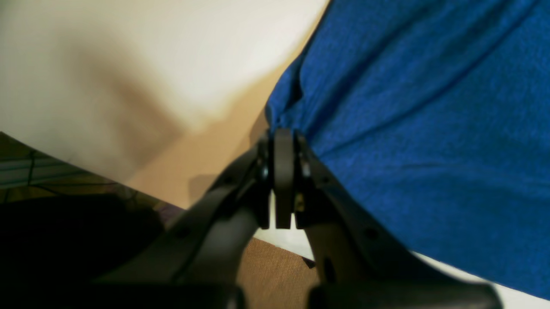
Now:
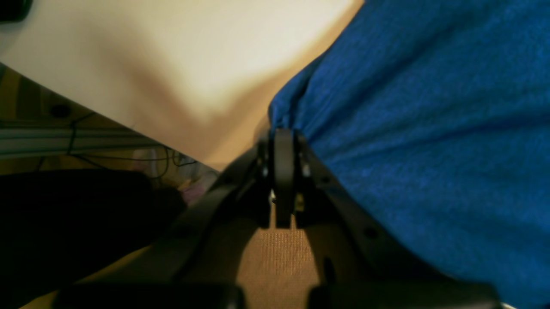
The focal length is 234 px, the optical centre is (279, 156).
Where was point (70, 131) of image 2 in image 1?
[29, 161]
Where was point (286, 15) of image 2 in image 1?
[210, 50]
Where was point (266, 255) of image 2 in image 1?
[249, 268]
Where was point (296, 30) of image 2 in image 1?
[220, 64]
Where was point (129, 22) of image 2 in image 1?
[67, 59]
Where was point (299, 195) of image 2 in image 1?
on the gripper
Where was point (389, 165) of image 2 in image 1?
hidden
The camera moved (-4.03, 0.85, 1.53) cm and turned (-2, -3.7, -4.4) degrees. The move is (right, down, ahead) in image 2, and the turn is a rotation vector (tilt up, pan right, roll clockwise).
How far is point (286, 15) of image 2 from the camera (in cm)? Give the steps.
Match in image 1: (210, 50)
Lens distortion: small
Without the rotation = (210, 50) rotated by (2, 3.7, 4.4) degrees = (234, 37)
Disparity in x = 234 - 286 = -52 px
Pixels from centre = 234 - 279 = -45 px
Depth = (focal length * move right - pixels from centre * move ahead) / disparity = (234 * (-4.03) - (-45) * 1.53) / (-52) = (-943.02 - (-68.85)) / (-52) = -874.17 / (-52) = 16.8 cm
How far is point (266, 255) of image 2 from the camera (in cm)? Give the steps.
Match in image 1: (249, 268)
Lens distortion: small
Without the rotation = (249, 268) rotated by (2, 3.7, 4.4) degrees = (257, 255)
Disparity in x = 257 - 266 = -9 px, too small to triangulate
Depth: about 98.9 cm
